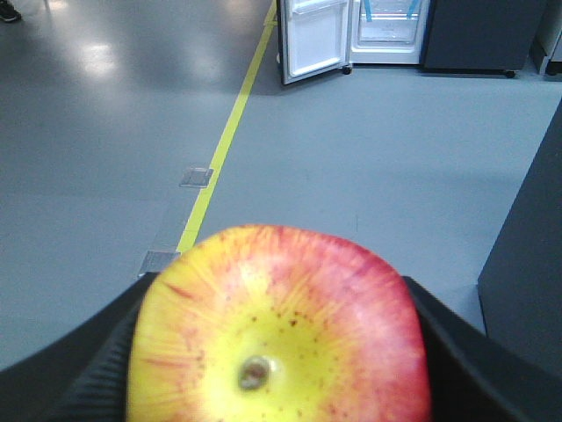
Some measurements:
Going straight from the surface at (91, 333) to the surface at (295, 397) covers 0.04 m.
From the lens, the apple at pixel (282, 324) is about 0.09 m away.
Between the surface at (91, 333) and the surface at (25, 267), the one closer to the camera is the surface at (91, 333).
